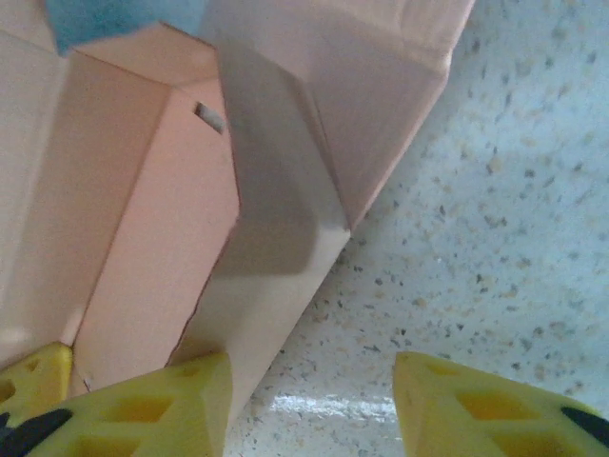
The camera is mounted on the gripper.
(1) Depth estimate for pixel 81,238, please. [cm]
Solution: 15.5
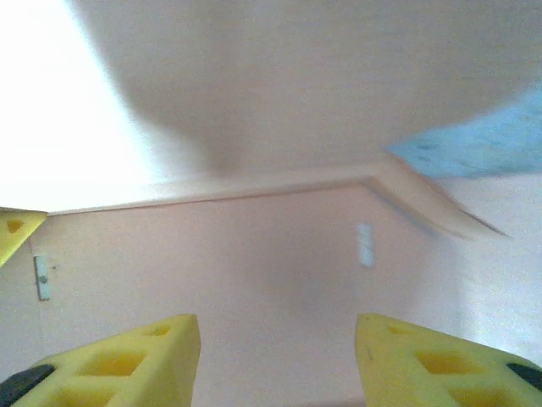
(2) Depth estimate for pixel 375,346, please. [cm]
Solution: 7.8
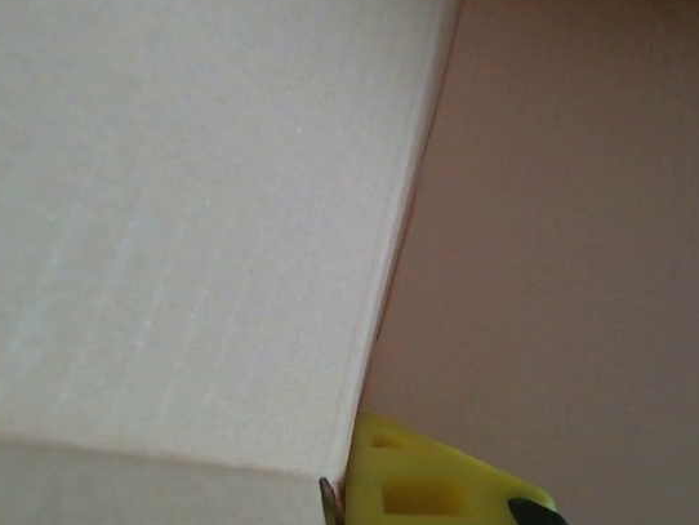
(3) Depth estimate for pixel 684,382, please. [cm]
Solution: 10.1
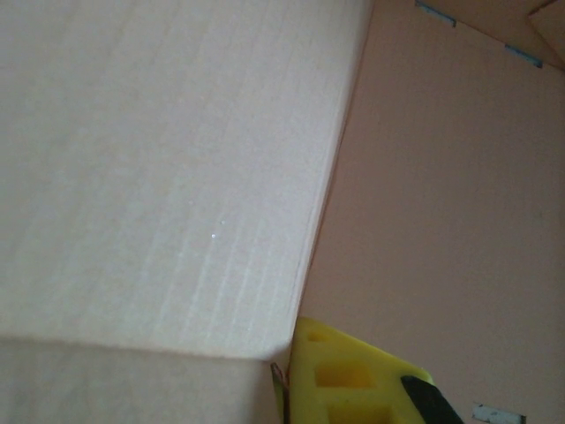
(4) Depth estimate for pixel 395,117, please. [cm]
Solution: 11.6
